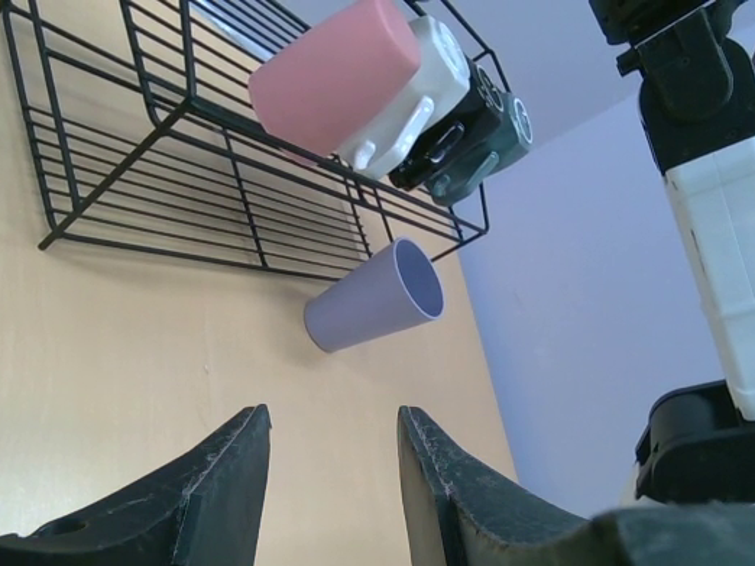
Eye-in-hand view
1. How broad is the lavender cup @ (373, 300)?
74 mm.
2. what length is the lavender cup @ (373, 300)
143 mm.
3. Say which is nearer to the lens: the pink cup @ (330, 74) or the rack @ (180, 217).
The pink cup.
